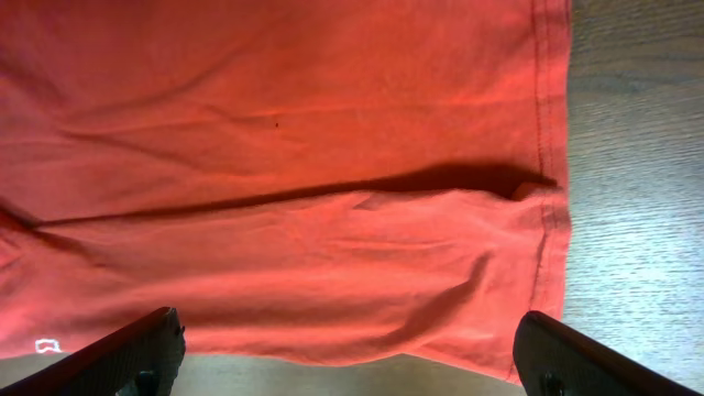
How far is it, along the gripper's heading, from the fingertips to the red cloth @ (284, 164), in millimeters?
161 millimeters

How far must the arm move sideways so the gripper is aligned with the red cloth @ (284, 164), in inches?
1.8 inches to the left

